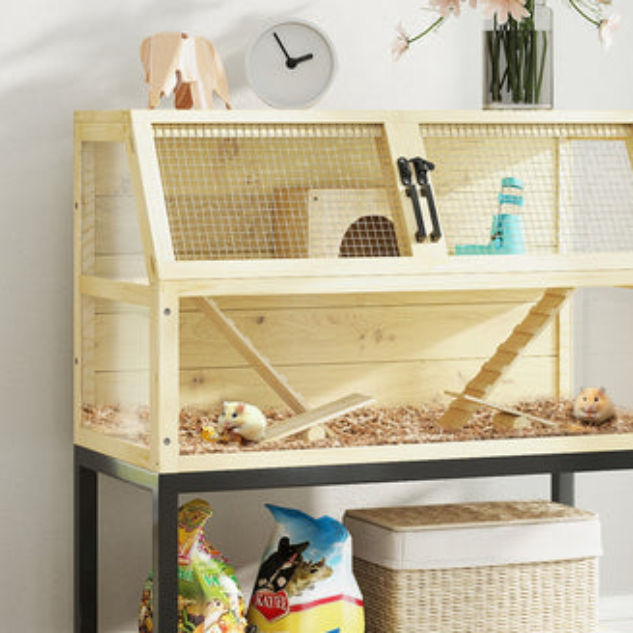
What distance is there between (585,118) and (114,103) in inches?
33.9

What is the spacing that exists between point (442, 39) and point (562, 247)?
539 millimetres

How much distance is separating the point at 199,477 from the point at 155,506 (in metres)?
0.09

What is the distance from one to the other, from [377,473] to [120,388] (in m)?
0.46

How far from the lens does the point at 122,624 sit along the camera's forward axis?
3656 mm

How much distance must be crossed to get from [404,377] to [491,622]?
1.54 ft

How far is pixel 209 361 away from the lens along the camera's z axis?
3.46m

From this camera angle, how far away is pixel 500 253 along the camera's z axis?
349 centimetres

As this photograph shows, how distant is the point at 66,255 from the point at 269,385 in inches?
18.0

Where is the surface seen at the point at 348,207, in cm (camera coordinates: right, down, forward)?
(6, -19, 340)

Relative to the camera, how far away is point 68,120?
357 cm

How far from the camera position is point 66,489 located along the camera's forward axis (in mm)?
3626

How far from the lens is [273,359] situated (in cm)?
349

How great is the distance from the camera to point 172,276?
3.14 m

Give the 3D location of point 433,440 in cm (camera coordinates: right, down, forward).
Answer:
(20, 21, 339)

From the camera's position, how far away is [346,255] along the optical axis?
11.1 feet

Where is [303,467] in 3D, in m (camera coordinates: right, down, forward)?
(-0.02, 0.25, 3.28)

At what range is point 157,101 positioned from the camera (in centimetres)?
342
